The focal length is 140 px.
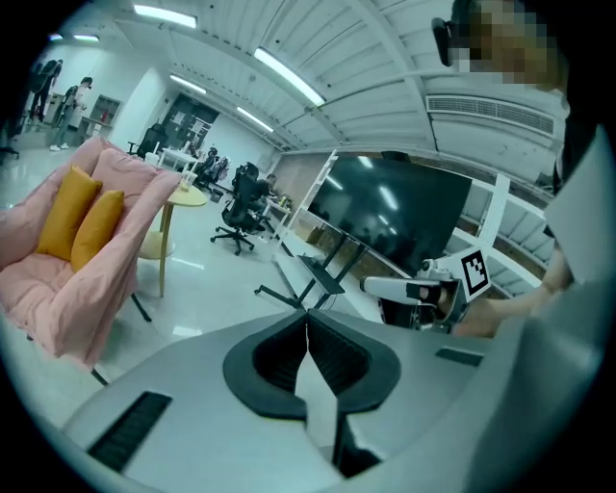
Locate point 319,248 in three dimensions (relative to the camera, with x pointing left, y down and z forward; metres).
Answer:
(-0.176, 0.079, 1.914)

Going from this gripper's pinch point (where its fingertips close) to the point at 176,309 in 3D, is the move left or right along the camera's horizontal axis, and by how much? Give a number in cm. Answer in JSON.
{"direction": "left", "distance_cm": 87.6}

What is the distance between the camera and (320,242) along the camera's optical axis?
210.0cm

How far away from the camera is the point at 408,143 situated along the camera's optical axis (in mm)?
1751

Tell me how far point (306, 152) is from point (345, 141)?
1388mm

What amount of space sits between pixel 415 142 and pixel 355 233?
207.4 cm

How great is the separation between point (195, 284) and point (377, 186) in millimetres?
1636

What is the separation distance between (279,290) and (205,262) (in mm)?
884

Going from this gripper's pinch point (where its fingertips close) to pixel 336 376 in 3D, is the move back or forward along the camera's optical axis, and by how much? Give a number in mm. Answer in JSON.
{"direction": "back", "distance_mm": 38}

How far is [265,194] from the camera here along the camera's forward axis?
9.873 feet

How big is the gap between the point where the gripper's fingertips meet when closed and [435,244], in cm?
85.5

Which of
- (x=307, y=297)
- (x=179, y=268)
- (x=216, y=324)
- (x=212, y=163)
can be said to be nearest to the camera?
(x=216, y=324)

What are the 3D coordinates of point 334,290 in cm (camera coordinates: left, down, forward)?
(-20.4, 33.7, 99.2)

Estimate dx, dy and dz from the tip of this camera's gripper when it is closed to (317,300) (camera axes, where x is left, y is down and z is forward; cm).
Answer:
(-11.9, 59.6, 144.6)

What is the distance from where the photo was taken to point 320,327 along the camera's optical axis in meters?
0.087

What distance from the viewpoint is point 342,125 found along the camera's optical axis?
2.343 metres

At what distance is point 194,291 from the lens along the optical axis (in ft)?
3.153

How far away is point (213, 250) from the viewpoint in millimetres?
1578

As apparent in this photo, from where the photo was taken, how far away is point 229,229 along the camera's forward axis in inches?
90.08

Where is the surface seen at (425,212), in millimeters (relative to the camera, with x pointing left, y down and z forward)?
(-695, -178, 691)

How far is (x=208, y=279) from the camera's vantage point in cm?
115.8

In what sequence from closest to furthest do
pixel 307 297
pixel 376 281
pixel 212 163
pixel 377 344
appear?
pixel 377 344, pixel 376 281, pixel 307 297, pixel 212 163

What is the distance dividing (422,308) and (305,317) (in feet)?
0.582

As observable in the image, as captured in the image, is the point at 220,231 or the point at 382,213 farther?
the point at 220,231

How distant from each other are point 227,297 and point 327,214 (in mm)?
1140

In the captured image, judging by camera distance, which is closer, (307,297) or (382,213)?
(382,213)
